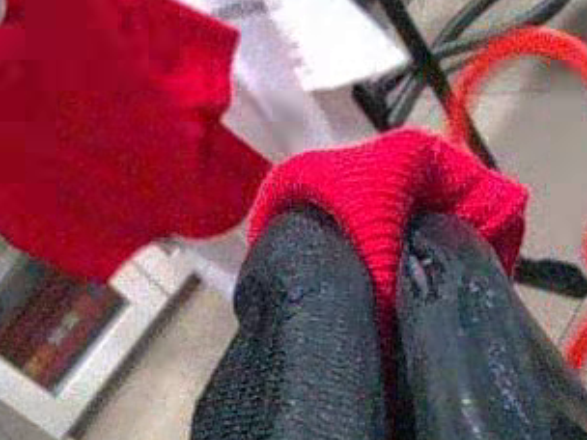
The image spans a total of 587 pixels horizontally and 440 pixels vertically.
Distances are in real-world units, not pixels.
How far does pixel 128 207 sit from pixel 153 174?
5.3cm

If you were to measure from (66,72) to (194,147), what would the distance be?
5.82 inches

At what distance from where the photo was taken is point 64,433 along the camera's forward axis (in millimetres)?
1436

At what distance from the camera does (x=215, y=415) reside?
0.066 meters

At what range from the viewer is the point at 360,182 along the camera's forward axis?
81 mm

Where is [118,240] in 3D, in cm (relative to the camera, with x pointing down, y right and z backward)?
(2.3, -19.8, -89.6)

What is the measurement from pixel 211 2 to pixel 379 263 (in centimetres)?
80.4

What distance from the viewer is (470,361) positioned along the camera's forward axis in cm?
6.3

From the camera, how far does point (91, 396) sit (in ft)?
4.792

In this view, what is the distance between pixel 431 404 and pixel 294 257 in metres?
0.020

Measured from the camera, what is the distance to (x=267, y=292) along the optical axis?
0.237 ft

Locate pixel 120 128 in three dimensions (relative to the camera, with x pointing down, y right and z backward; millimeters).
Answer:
(-96, -180, -818)

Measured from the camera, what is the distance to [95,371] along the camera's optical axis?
145.7 cm

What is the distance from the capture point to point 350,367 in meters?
0.064

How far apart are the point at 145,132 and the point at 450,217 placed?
760mm

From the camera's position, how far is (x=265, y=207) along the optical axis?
90 mm

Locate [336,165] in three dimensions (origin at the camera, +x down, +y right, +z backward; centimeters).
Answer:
(-0.6, 0.5, -8.4)
